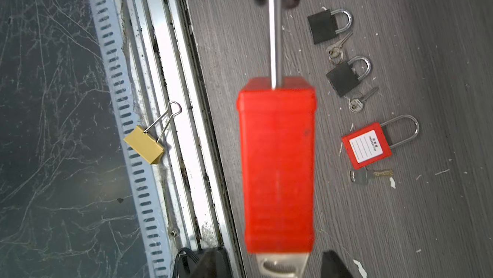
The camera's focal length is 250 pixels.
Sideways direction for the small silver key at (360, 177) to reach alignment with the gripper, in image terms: left.
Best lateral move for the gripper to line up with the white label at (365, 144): right.
